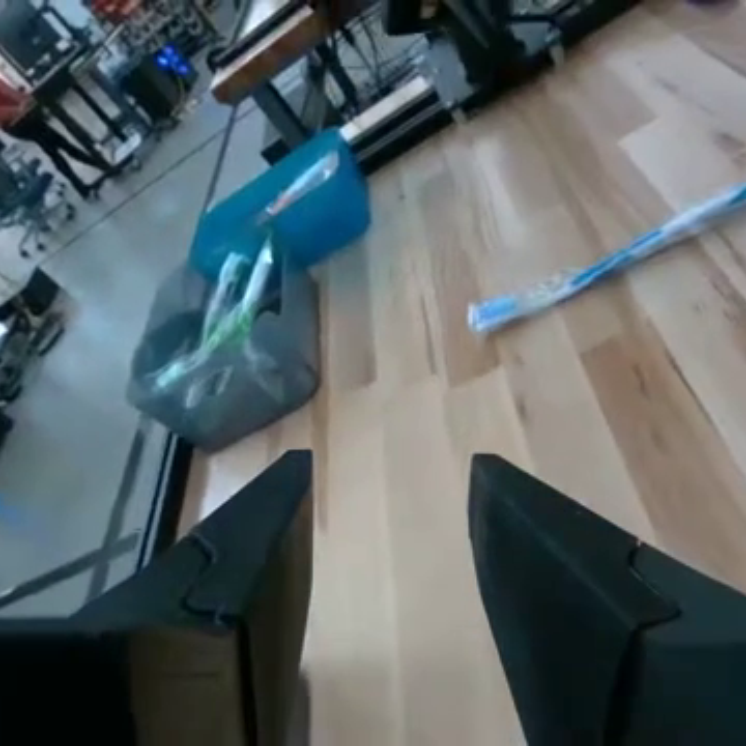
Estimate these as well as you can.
Find the left/right offset of the toothbrush near <494, 311> relative to the tips of the gripper. (in millimetres) Reply in plain English. -> Something like 94 mm to the right.
Given the gripper's current pointing direction, how far ahead of the fingertips is the toothbrush near <494, 311> in millimetres? Reply in plain English. -> About 340 mm, forward only.
